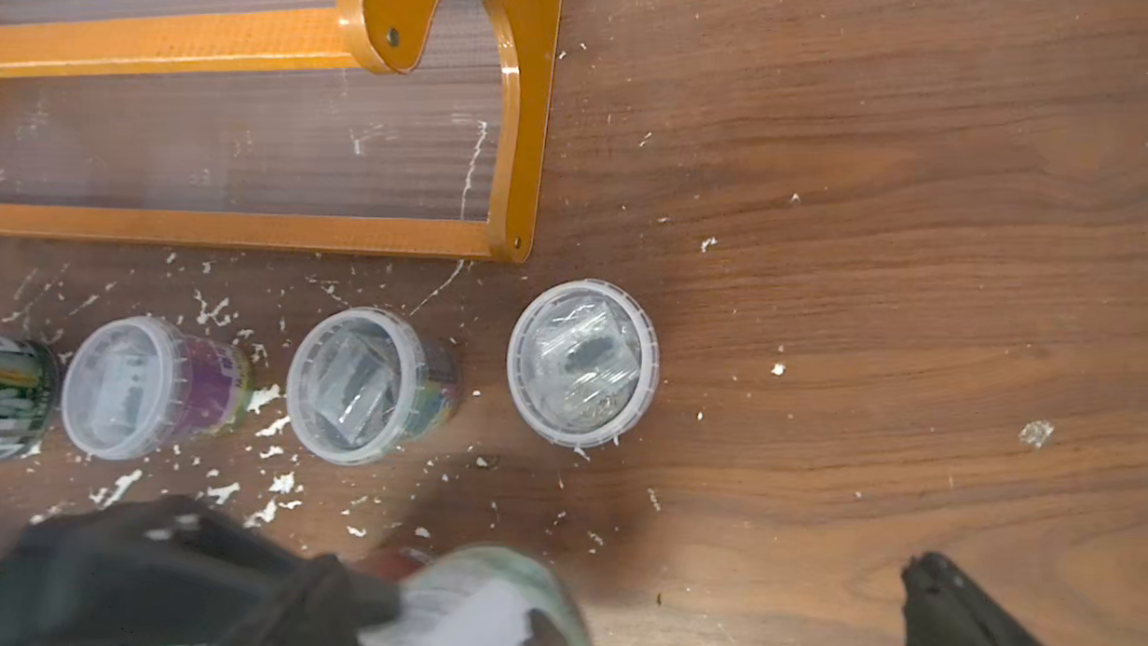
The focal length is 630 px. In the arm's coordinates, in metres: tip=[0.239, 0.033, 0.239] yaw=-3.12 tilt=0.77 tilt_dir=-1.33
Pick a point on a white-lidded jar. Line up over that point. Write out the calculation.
White-lidded jar: at (582, 357)
Where the gripper would land: (720, 486)
Error right in the image ≈ -0.056 m
Error up in the image ≈ 0.054 m
Image right, in the arm's axes = (cos(yaw), sin(yaw)) = (cos(-3.12), sin(-3.12)) = (-1.000, -0.022)
Image up, in the arm's axes = (-sin(yaw), cos(yaw)) = (0.022, -1.000)
Move = error right * image right + error up * image up = -0.056 * (-1.000, -0.022) + 0.054 * (0.022, -1.000) = (0.057, -0.053) m
Target = tip + move = (0.239, 0.033) + (0.057, -0.053) = (0.296, -0.020) m
Distance to move = sqrt(0.057^2 + (-0.053)^2) = 0.078 m
Lined up before moving (within 0.02 m)? 0.078 >= 0.02, so no
